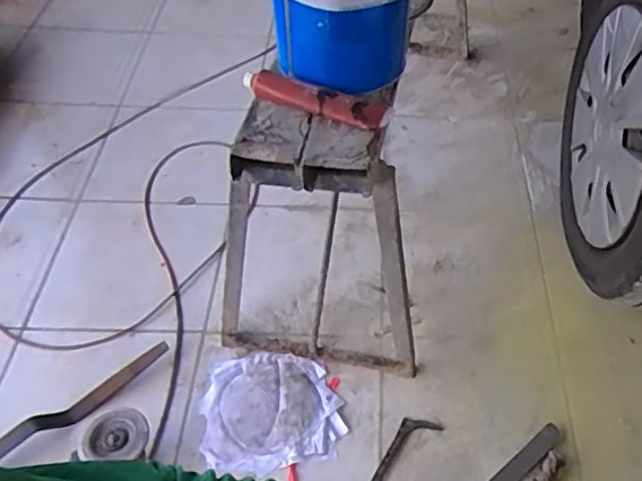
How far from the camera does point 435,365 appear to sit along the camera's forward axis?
1082 millimetres

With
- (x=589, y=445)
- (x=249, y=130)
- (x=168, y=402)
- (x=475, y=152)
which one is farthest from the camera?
(x=475, y=152)

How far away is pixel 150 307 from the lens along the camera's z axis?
1.198 m

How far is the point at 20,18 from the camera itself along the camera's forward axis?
2119 mm

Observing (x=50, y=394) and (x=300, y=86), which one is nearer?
(x=300, y=86)

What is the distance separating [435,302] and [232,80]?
84.9 centimetres

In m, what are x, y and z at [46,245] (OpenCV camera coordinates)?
(-0.547, 0.012, 1.378)

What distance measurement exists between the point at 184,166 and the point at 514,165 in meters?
0.739

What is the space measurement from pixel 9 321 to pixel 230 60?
2.998ft

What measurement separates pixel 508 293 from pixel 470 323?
10.2cm

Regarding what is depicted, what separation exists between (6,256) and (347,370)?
742mm

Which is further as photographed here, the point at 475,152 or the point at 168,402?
the point at 475,152

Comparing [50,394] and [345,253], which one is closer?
[50,394]

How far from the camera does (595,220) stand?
1091mm

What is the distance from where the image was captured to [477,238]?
1.292m

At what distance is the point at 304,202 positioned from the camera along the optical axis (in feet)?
4.428

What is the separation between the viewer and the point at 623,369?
3.437ft

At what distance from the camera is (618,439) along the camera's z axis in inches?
38.12

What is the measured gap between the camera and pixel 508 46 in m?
1.709

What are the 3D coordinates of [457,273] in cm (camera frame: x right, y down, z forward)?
(26.7, 6.5, 123.3)

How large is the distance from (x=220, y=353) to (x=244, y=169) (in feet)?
1.419

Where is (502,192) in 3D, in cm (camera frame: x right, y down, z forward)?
(40.1, -10.6, 138.7)

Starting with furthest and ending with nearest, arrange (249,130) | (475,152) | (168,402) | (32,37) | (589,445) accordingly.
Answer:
(32,37) → (475,152) → (168,402) → (589,445) → (249,130)
